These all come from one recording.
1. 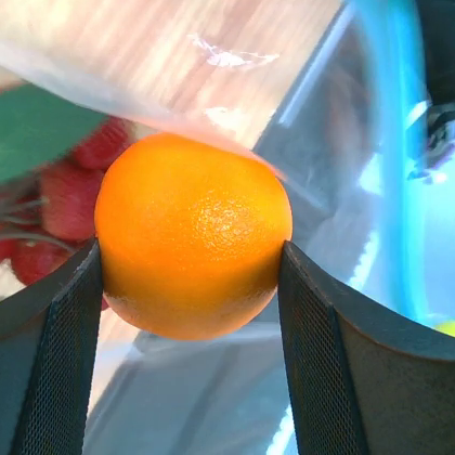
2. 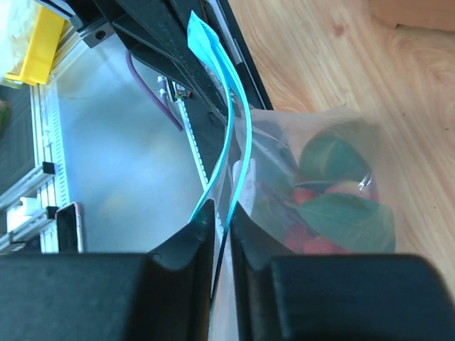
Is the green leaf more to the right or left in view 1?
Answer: left
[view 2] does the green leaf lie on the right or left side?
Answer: right
